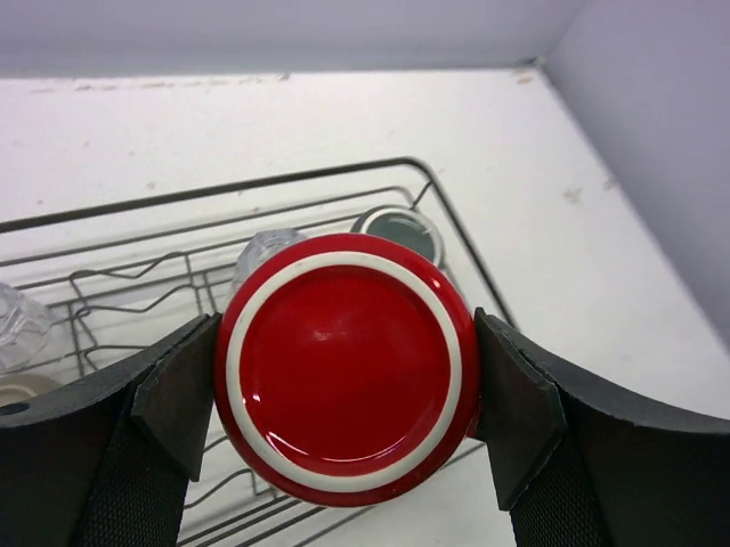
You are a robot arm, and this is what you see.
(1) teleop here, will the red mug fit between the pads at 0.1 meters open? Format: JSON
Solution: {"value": true}
